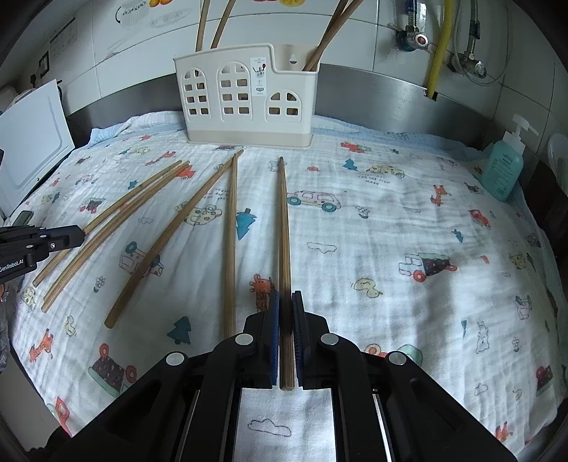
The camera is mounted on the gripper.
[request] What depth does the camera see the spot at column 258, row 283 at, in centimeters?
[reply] 14.3 cm
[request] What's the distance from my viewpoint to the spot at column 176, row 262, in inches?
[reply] 6.0 in
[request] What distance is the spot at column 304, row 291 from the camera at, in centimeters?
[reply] 14.0 cm
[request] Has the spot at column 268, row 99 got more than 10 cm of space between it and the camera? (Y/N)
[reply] Y
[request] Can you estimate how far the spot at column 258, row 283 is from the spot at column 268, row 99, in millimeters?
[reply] 219 mm
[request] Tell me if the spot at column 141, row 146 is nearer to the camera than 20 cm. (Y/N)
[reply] N
